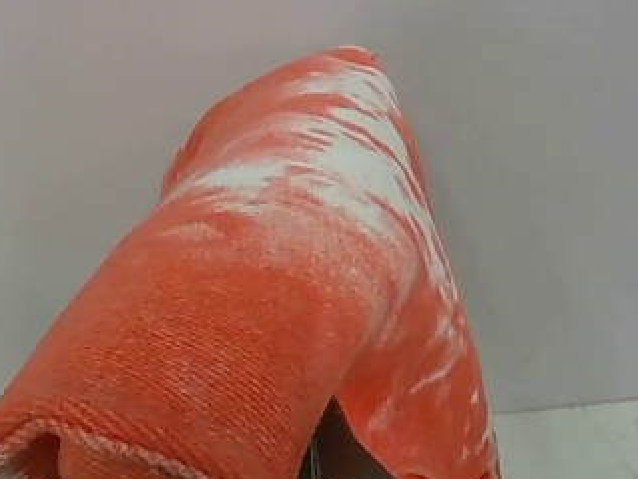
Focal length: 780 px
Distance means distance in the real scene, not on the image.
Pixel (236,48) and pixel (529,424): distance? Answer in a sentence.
It's about 425 millimetres.

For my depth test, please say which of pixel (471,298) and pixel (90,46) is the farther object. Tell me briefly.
Pixel (471,298), by depth.

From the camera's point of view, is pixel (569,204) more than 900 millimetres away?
no

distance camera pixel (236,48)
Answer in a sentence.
I'd say 339 millimetres.

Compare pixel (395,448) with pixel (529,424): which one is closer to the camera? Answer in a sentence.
Pretty sure it's pixel (395,448).

